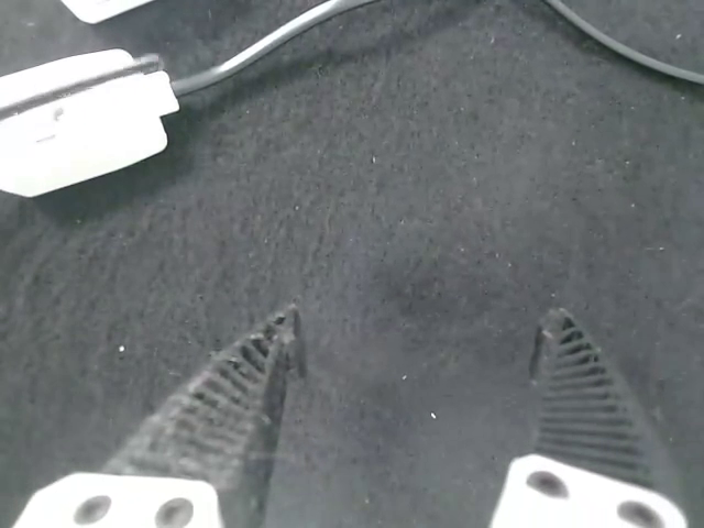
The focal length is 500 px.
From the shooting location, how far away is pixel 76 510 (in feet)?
0.232

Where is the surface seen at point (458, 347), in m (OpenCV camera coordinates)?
(0.037, 0.029, 0.165)

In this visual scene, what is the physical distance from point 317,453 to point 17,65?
0.159 meters

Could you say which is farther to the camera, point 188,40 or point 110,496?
point 188,40

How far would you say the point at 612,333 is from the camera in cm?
16.7

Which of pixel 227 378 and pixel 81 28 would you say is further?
pixel 81 28

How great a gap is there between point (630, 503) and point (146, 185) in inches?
5.91

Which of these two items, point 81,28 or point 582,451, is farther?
point 81,28

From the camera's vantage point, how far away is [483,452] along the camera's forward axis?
6.52 inches

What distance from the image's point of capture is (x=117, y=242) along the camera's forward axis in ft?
0.529

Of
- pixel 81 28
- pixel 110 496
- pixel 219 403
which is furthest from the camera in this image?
pixel 81 28

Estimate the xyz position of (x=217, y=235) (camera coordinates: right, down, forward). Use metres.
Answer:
(-0.042, -0.007, 0.162)

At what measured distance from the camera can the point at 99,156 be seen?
14.7 centimetres

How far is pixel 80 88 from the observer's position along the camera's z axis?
0.141 m

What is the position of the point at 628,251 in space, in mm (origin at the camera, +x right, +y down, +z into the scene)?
(94, -2, 166)

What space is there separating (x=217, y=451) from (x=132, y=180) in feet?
0.349

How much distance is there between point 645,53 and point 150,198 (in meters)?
0.169

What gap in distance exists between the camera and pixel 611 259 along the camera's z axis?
0.545ft

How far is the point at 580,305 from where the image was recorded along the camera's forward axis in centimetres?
16.6

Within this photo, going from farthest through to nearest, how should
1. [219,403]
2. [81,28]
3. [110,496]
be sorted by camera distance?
[81,28]
[219,403]
[110,496]

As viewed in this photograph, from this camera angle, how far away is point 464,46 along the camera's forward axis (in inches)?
6.44

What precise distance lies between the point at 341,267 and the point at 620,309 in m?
0.094

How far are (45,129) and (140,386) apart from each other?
0.082 meters
